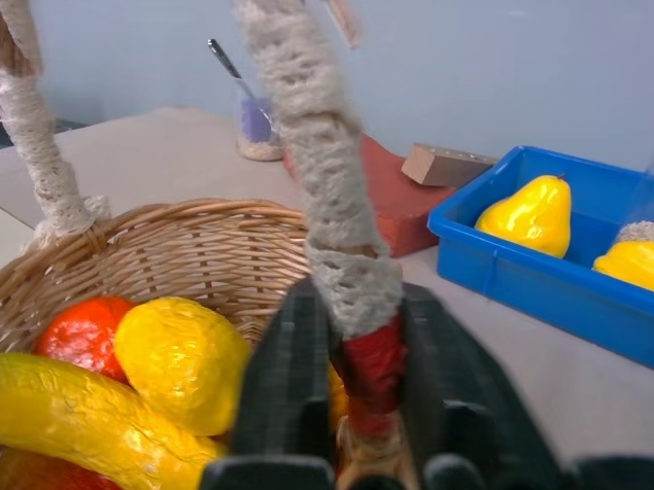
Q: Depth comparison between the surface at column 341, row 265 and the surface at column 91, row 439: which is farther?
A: The surface at column 91, row 439 sits farther back.
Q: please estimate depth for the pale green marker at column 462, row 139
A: I don't see the pale green marker anywhere in the frame.
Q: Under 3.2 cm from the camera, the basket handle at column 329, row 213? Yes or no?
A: No
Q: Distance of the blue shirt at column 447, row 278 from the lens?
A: No blue shirt in view, so I can't say.
